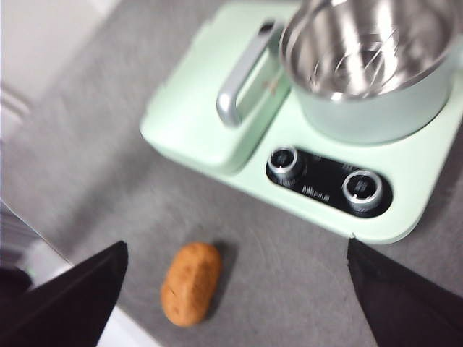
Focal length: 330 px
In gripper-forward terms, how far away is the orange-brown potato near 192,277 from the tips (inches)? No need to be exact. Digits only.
7
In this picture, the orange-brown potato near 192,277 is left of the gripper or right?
left
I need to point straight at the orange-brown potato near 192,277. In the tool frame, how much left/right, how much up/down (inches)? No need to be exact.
2 left, 6 down
